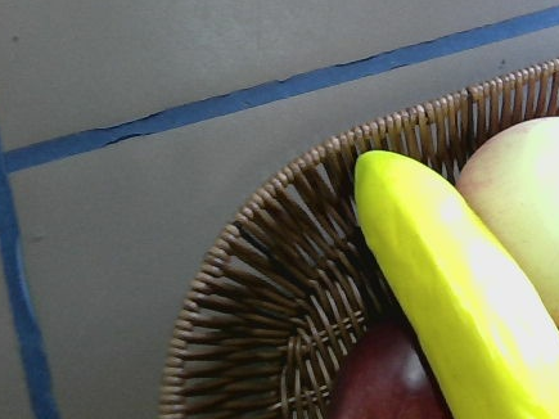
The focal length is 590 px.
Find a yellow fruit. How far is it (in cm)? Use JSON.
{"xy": [528, 413], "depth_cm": 16.5}
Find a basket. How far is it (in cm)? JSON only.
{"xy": [288, 287], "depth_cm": 25.0}
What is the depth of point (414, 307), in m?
0.190
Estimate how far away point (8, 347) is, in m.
0.248
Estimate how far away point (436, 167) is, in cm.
26.3
